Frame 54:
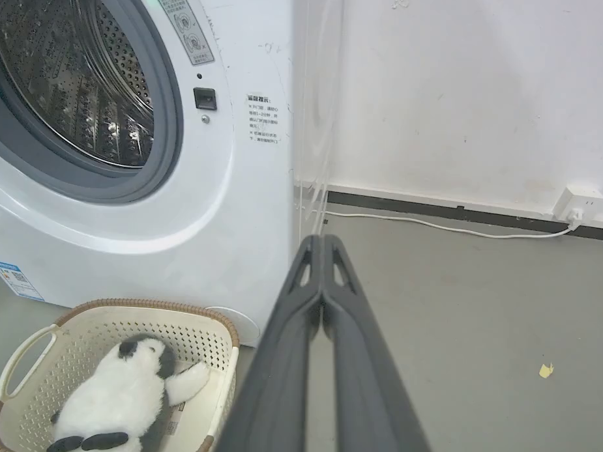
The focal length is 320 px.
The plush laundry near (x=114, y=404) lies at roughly 0.425 m from the camera.
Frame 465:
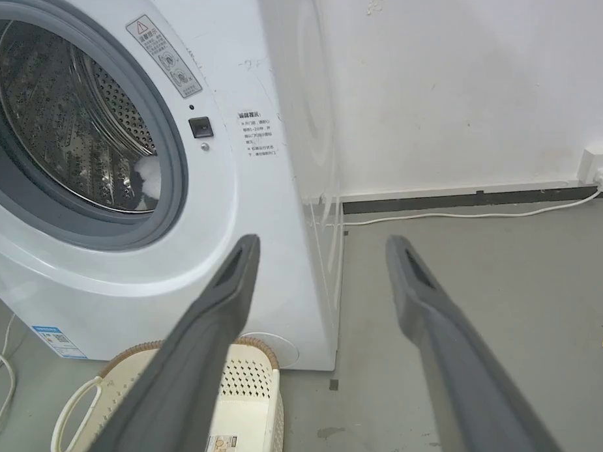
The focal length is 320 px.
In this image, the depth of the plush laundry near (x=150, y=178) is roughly 0.617 m.
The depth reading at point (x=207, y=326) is 0.073 m.
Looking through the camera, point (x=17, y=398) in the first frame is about 0.424 m away.
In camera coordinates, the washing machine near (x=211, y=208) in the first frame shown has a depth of 0.410 m.
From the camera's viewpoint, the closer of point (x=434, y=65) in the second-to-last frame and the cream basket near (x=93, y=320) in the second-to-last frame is the cream basket near (x=93, y=320) in the second-to-last frame.
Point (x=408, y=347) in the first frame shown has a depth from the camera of 0.635 m.
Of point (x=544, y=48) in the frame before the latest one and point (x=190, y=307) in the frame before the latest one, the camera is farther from point (x=544, y=48) in the frame before the latest one.
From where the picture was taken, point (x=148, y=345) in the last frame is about 0.526 m away.
